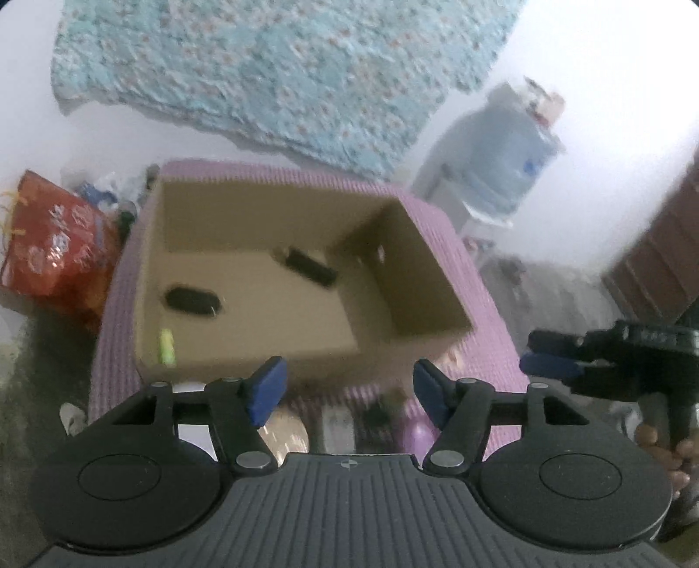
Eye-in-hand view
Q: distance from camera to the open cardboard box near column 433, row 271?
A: 37.3 cm
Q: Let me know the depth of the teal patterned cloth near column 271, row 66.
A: 73.4 cm
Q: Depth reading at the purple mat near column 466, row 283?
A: 54.9 cm
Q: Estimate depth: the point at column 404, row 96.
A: 90.0 cm
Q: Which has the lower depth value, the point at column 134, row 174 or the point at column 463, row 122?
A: the point at column 134, row 174
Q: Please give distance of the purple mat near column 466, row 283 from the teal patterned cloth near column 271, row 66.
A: 75.6 cm
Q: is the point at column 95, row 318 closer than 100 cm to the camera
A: yes
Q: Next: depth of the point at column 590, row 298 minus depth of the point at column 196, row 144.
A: 101.8 cm
